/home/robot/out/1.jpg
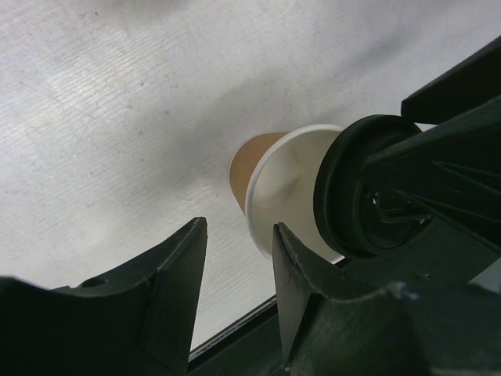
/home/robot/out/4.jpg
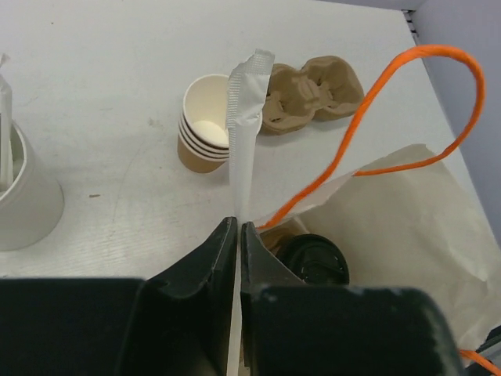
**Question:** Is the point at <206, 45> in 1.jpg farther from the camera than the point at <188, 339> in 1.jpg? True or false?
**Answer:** True

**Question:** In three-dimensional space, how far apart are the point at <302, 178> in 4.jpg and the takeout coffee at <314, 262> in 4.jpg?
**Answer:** Close to 203 mm.

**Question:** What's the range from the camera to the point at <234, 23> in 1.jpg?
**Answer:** Roughly 224 mm from the viewpoint.

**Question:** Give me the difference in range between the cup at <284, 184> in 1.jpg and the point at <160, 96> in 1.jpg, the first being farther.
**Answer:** It's 48 mm farther away.

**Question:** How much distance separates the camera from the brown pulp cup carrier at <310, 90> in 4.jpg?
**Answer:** I'd say 485 mm.

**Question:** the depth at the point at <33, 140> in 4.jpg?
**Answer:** I'd say 381 mm.

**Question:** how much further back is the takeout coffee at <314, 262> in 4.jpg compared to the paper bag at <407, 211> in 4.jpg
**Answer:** That's about 68 mm.

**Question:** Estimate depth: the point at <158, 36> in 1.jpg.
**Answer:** It's roughly 211 mm from the lens.

